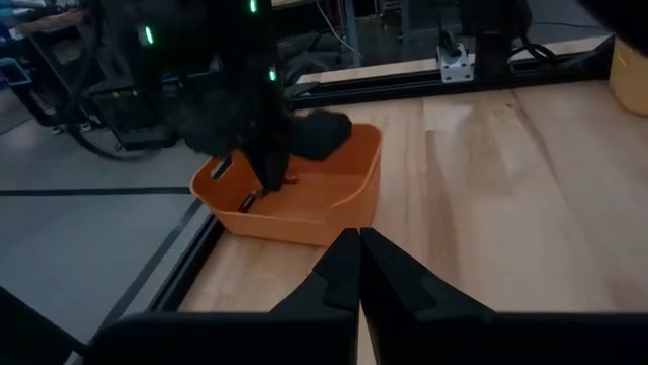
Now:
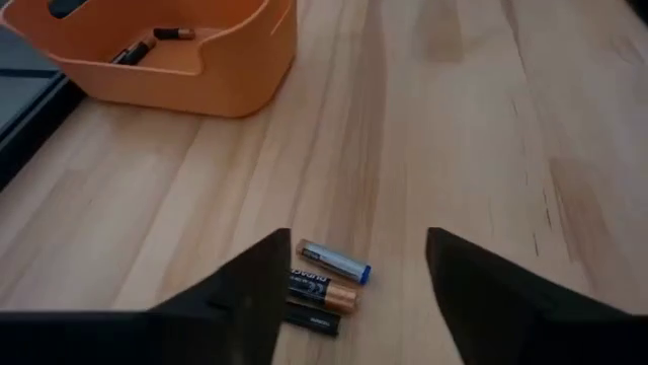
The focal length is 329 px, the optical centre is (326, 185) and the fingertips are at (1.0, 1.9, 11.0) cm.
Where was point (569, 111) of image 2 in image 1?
[613, 232]
